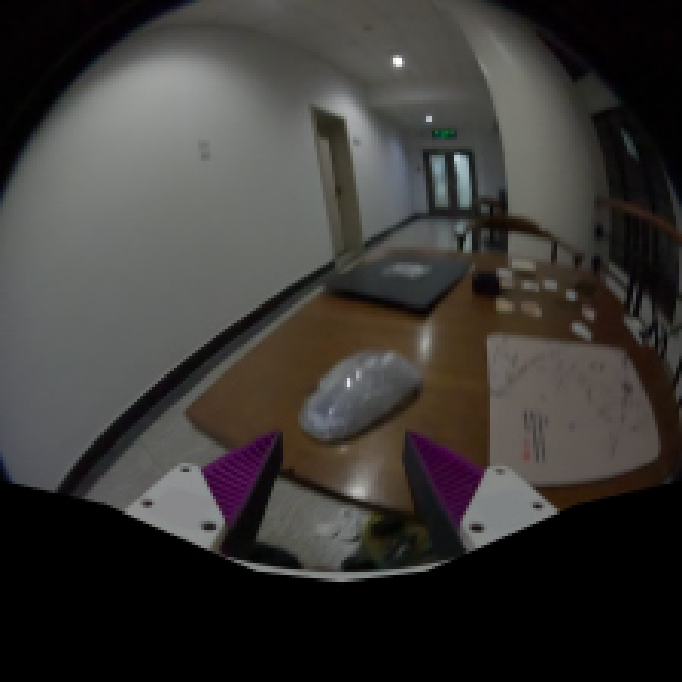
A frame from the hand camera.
Give the depth of the spot at pixel 175,239 relative to the camera. Measure in m. about 1.36 metres
Report the depth value at the spot at pixel 330,482. Measure in m. about 0.18 metres
Give me the direct distance from the spot at pixel 376,382 to the spot at pixel 257,479. Measure in m. about 0.15 metres
